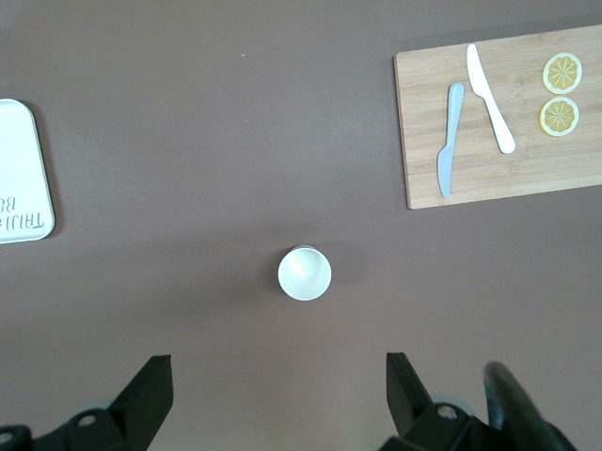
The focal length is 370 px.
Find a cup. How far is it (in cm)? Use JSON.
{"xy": [304, 270], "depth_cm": 53.1}
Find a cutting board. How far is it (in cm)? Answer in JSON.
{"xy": [546, 163], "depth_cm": 56.6}
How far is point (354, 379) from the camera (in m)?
0.623
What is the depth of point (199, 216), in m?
0.585
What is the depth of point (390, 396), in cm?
14.0
